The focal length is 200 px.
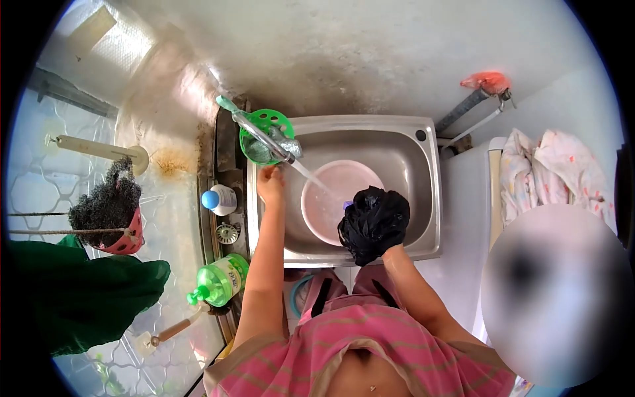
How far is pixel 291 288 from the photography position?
115.1 centimetres

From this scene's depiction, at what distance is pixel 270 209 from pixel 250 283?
0.17 meters

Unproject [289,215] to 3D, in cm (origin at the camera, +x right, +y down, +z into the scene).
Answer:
(-10.4, 7.0, 73.0)

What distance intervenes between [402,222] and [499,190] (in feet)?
1.17

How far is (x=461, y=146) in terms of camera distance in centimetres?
105.2

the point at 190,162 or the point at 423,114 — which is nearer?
the point at 190,162

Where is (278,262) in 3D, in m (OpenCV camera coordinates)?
(-0.087, 0.144, 0.417)

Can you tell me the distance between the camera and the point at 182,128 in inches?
17.41

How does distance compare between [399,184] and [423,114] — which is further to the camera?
[423,114]

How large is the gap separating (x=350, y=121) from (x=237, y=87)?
1.334 feet

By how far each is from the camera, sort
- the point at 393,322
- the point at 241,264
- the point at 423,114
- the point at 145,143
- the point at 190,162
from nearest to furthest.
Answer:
the point at 393,322
the point at 145,143
the point at 190,162
the point at 241,264
the point at 423,114

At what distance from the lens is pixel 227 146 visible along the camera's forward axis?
1.980ft

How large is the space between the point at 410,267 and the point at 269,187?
0.39 metres

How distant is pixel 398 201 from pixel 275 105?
0.63 meters

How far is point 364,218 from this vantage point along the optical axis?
1.343 feet

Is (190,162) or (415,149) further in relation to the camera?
(415,149)

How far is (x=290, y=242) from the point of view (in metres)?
0.65

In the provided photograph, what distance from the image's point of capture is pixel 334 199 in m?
0.68

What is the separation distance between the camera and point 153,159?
1.172 ft

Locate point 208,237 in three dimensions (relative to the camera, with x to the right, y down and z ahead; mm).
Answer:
(-353, 134, 577)

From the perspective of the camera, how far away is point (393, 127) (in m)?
0.59

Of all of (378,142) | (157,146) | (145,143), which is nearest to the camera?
(145,143)

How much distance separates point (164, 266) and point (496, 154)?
90.2 cm
